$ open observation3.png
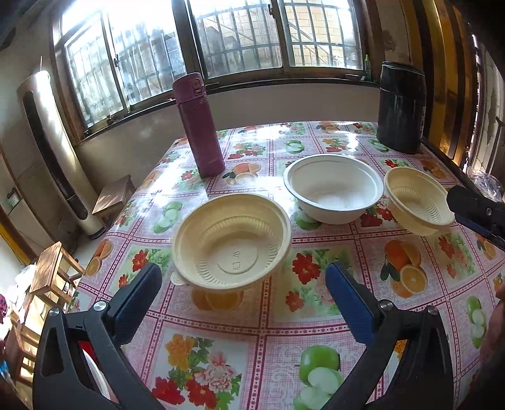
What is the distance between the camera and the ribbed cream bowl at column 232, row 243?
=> 27.1 centimetres
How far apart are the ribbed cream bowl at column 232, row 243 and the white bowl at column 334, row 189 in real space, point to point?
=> 19.5 centimetres
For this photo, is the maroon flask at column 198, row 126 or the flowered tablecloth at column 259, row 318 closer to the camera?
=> The flowered tablecloth
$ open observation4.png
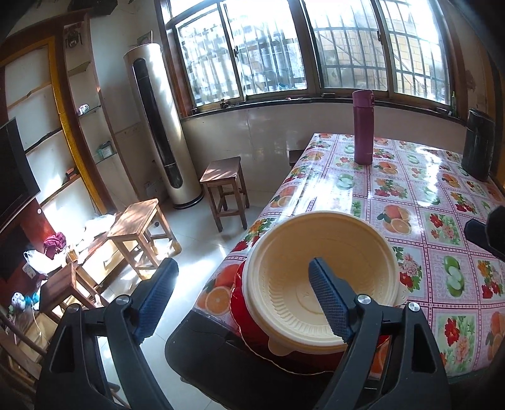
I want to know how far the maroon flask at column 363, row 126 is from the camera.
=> 43.5 centimetres
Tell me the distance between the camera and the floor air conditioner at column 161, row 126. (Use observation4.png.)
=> 155.8 centimetres
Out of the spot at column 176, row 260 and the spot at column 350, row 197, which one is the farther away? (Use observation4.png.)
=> The spot at column 176, row 260
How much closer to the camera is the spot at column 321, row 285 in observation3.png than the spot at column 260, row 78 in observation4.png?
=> 122.3 centimetres
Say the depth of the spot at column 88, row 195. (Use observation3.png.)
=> 140.3 centimetres
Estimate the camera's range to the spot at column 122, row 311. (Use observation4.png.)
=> 6.0 centimetres
